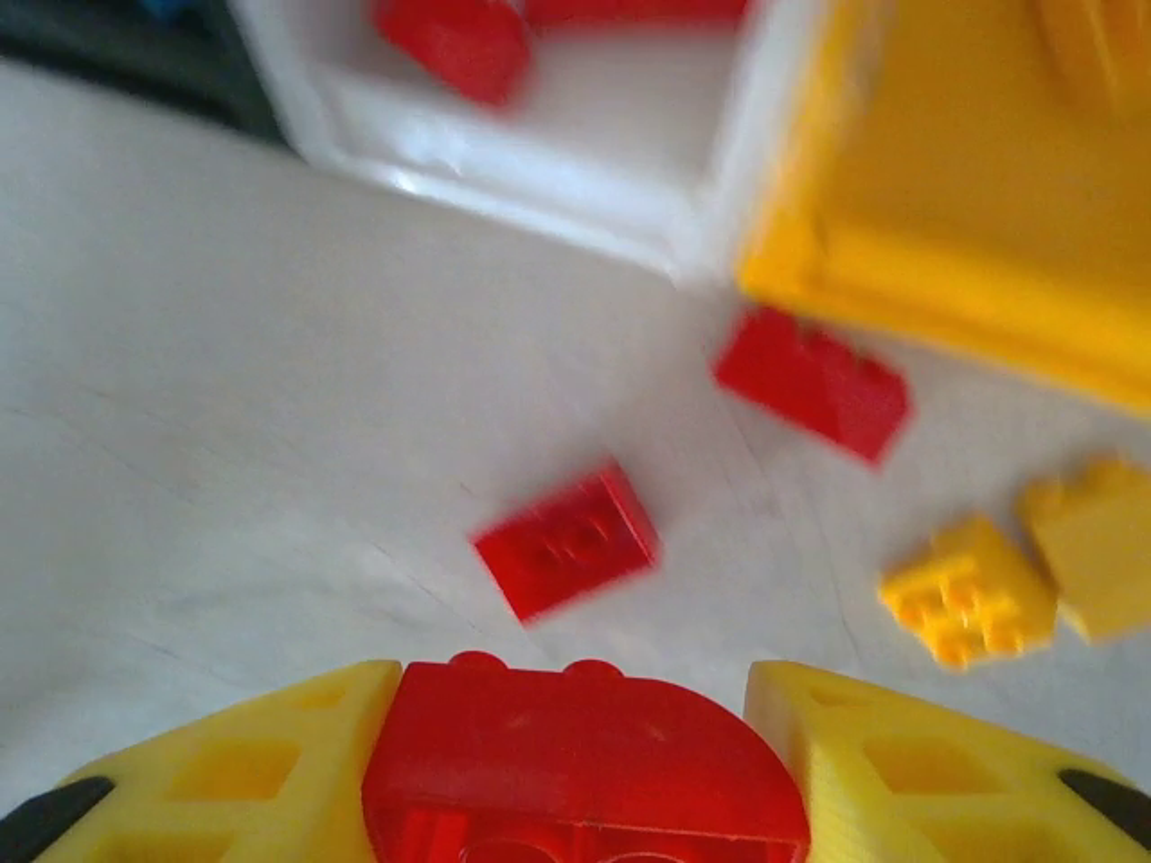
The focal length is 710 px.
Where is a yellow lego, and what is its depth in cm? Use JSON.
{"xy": [1088, 522], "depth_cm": 18.2}
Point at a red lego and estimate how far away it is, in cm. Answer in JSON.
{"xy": [585, 538], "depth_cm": 20.7}
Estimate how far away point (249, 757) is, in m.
0.070
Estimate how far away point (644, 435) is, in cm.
21.8
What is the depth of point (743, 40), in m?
0.187
